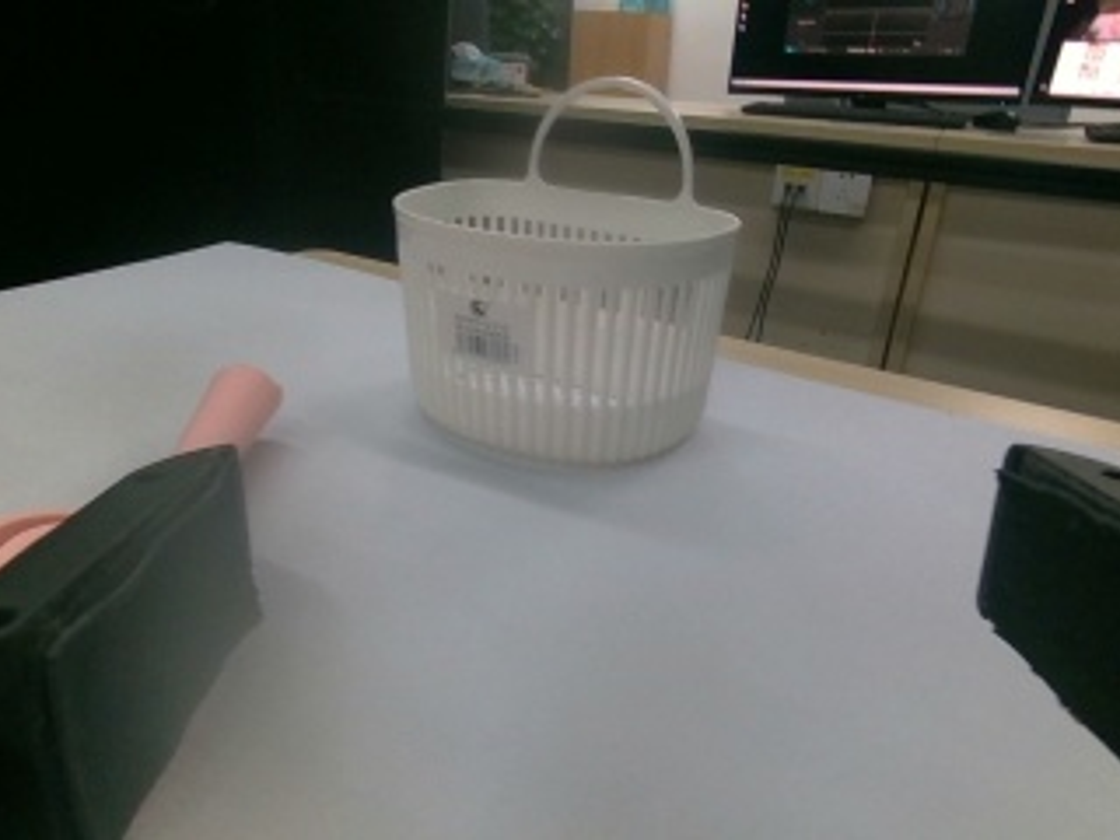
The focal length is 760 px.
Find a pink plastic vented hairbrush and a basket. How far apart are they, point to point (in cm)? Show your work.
Pink plastic vented hairbrush: pixel (243, 393), depth ≈ 31.6 cm
Basket: pixel (565, 281), depth ≈ 29.3 cm
Offset across the image ≈ 14.0 cm
Depth offset = 31.6 - 29.3 = 2.3 cm
Total distance = √(offset across the image² + depth offset²) = √(14.0² + 2.3²) = 14.2 cm
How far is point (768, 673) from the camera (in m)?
0.226
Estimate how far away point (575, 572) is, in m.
0.269
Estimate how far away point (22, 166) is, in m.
1.286
